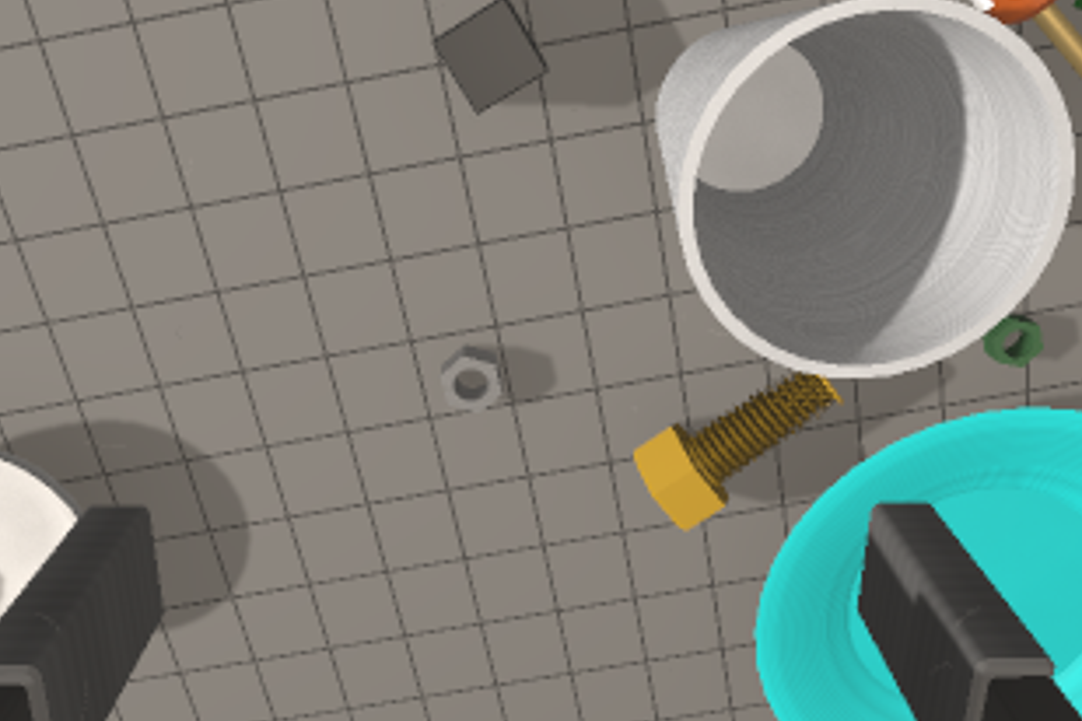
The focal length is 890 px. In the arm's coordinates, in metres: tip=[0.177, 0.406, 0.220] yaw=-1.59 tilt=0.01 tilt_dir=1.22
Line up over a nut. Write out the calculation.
Nut: pixel (460, 390)
Spot straight below the gripper: (518, 181)
Gap right in the image ≈ -0.021 m
Gap up in the image ≈ -0.074 m
Image right, in the arm's axes = (cos(yaw), sin(yaw)) = (cos(-1.59), sin(-1.59)) = (-0.019, -1.000)
Image up, in the arm's axes = (-sin(yaw), cos(yaw)) = (1.000, -0.019)
Move = gap right * image right + gap up * image up = -0.021 * (-0.019, -1.000) + (-0.074) * (1.000, -0.019) = (-0.074, 0.022) m
Target = tip + move = (0.177, 0.406) + (-0.074, 0.022) = (0.103, 0.428) m
Distance to move = sqrt((-0.074)^2 + 0.022^2) = 0.077 m
Lined up already (within 0.02 m)? 0.077 >= 0.02, so no
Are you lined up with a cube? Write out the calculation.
Cube: pixel (491, 54)
Spot straight below the gripper: (518, 181)
Gap right in the image ≈ -0.008 m
Gap up in the image ≈ 0.043 m
Image right, in the arm's axes = (cos(yaw), sin(yaw)) = (cos(-1.59), sin(-1.59)) = (-0.019, -1.000)
Image up, in the arm's axes = (-sin(yaw), cos(yaw)) = (1.000, -0.019)
Move = gap right * image right + gap up * image up = -0.008 * (-0.019, -1.000) + 0.043 * (1.000, -0.019) = (0.043, 0.007) m
Target = tip + move = (0.177, 0.406) + (0.043, 0.007) = (0.220, 0.413) m
Distance to move = sqrt(0.043^2 + 0.007^2) = 0.044 m
Lined up (within 0.02 m)? 0.044 >= 0.02, so no
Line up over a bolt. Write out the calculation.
Bolt: pixel (726, 446)
Spot straight below the gripper: (518, 181)
Gap right in the image ≈ 0.070 m
Gap up in the image ≈ -0.086 m
Image right, in the arm's axes = (cos(yaw), sin(yaw)) = (cos(-1.59), sin(-1.59)) = (-0.019, -1.000)
Image up, in the arm's axes = (-sin(yaw), cos(yaw)) = (1.000, -0.019)
Move = gap right * image right + gap up * image up = 0.070 * (-0.019, -1.000) + (-0.086) * (1.000, -0.019) = (-0.087, -0.068) m
Target = tip + move = (0.177, 0.406) + (-0.087, -0.068) = (0.090, 0.338) m
Distance to move = sqrt((-0.087)^2 + (-0.068)^2) = 0.110 m
Lined up already (within 0.02 m)? 0.110 >= 0.02, so no
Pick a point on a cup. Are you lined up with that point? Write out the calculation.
Cup: pixel (866, 180)
Spot straight below the gripper: (518, 181)
Gap right in the image ≈ 0.098 m
Gap up in the image ≈ 0.010 m
Image right, in the arm's axes = (cos(yaw), sin(yaw)) = (cos(-1.59), sin(-1.59)) = (-0.019, -1.000)
Image up, in the arm's axes = (-sin(yaw), cos(yaw)) = (1.000, -0.019)
Move = gap right * image right + gap up * image up = 0.098 * (-0.019, -1.000) + 0.010 * (1.000, -0.019) = (0.008, -0.098) m
Target = tip + move = (0.177, 0.406) + (0.008, -0.098) = (0.185, 0.308) m
Distance to move = sqrt(0.008^2 + (-0.098)^2) = 0.098 m
Lined up (within 0.02 m)? 0.098 >= 0.02, so no
